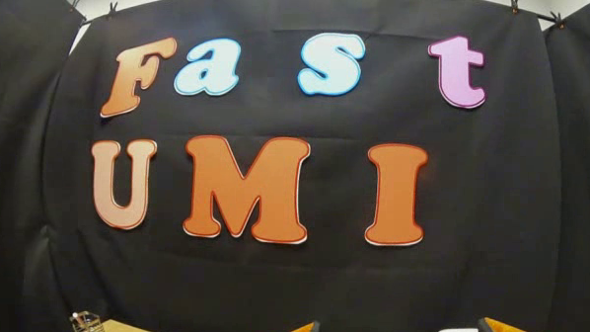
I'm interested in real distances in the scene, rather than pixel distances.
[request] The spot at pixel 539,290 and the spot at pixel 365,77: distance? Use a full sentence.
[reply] The real-world distance between the spot at pixel 539,290 and the spot at pixel 365,77 is approximately 0.913 meters.
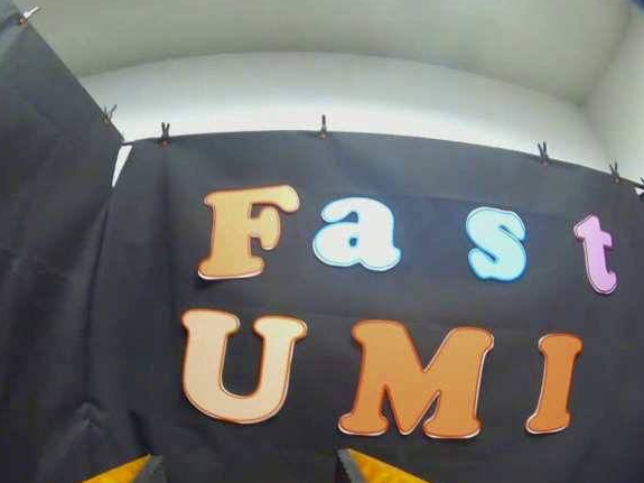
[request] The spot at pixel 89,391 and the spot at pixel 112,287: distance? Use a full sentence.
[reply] The real-world distance between the spot at pixel 89,391 and the spot at pixel 112,287 is approximately 0.362 meters.
